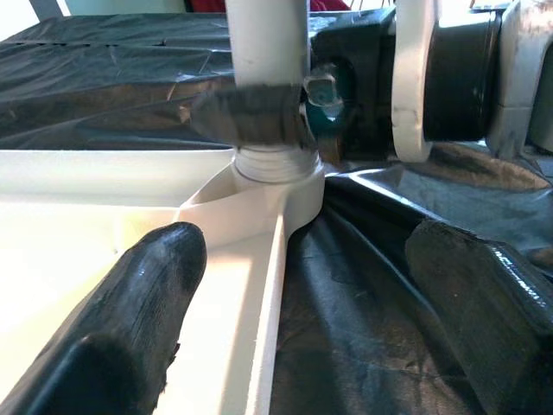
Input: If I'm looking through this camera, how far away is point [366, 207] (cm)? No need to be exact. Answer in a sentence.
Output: Point [366, 207] lies at roughly 21 centimetres from the camera.
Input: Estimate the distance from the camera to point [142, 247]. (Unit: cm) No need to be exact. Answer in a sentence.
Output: The image puts point [142, 247] at a depth of 8 centimetres.
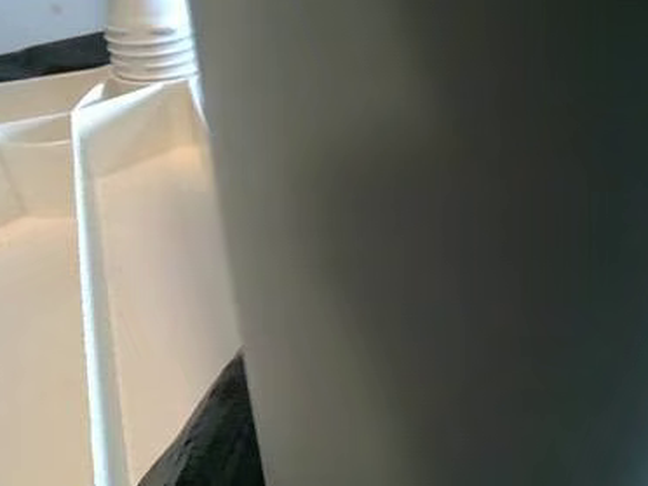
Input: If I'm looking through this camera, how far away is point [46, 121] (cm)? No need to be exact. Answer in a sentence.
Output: Point [46, 121] lies at roughly 36 centimetres from the camera.
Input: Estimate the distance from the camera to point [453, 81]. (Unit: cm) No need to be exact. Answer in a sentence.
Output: The image puts point [453, 81] at a depth of 5 centimetres.
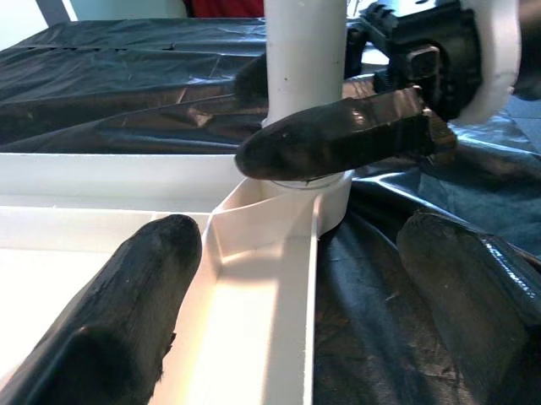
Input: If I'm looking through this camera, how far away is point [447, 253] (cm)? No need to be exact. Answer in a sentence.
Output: Point [447, 253] lies at roughly 8 centimetres from the camera.
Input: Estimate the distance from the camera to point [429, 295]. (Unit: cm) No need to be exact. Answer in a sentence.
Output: The image puts point [429, 295] at a depth of 9 centimetres.
